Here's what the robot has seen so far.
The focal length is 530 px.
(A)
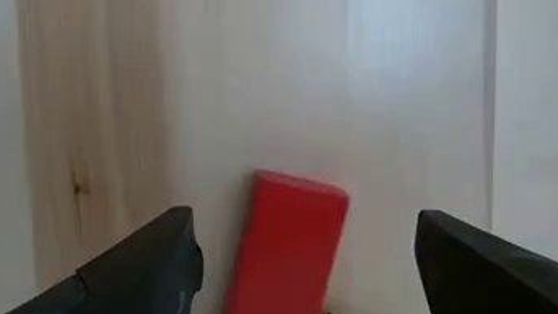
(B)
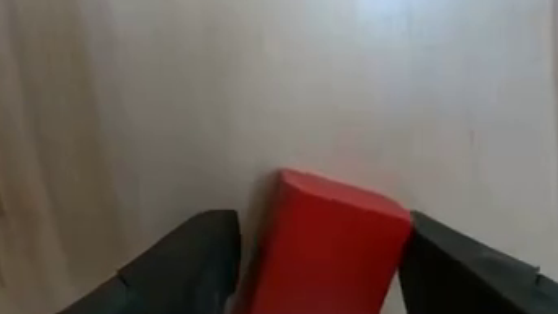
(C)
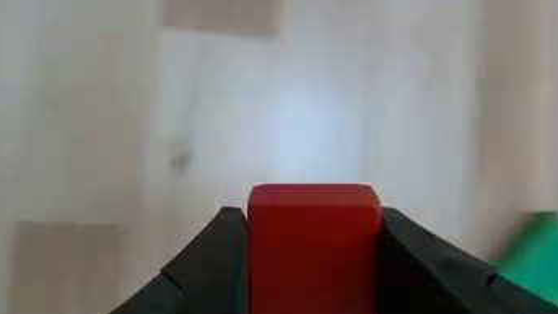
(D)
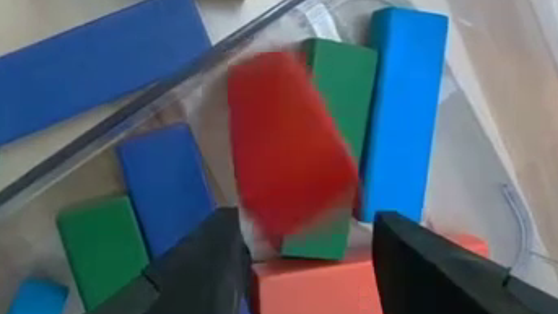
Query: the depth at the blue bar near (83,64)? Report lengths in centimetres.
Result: 15.9
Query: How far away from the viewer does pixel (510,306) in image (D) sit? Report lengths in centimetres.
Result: 6.8
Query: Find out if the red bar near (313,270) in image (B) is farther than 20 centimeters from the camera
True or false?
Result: false
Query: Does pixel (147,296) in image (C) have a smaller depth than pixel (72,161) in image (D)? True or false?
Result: true
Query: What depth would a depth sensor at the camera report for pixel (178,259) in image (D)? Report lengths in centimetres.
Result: 7.9
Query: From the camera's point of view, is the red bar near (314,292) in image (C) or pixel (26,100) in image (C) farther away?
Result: pixel (26,100) in image (C)
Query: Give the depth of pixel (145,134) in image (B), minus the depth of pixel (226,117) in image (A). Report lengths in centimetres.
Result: -4.6
